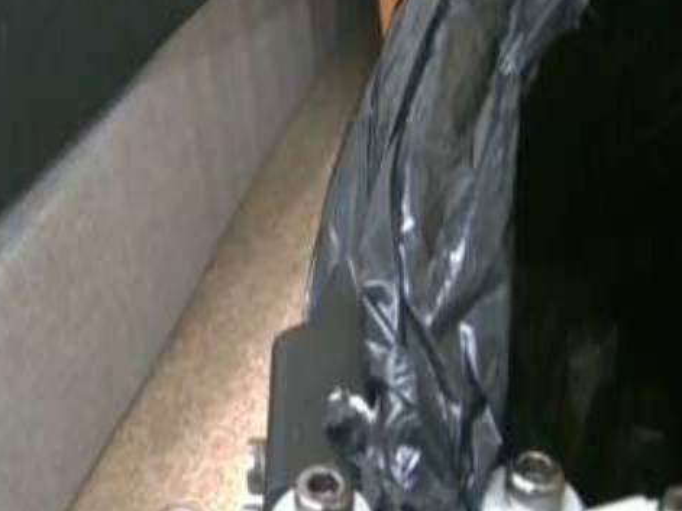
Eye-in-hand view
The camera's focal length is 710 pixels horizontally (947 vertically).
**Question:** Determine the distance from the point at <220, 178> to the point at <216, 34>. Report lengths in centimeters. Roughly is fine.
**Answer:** 10 centimeters.

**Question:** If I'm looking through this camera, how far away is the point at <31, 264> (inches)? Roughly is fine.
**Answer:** 18 inches.

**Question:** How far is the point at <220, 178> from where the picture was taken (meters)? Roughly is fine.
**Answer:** 0.67 meters.

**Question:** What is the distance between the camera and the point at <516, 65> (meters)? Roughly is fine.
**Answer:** 0.13 meters.

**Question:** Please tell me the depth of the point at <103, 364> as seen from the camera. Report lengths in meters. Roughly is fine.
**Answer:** 0.54 meters.

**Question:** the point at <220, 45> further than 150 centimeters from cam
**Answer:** No.

